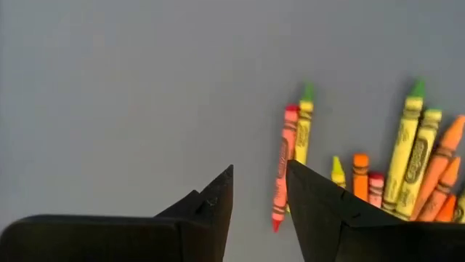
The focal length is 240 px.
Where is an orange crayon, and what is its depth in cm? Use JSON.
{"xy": [288, 139], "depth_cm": 16.0}
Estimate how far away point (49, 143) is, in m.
0.208
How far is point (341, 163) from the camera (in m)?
0.161
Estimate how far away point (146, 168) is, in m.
0.192
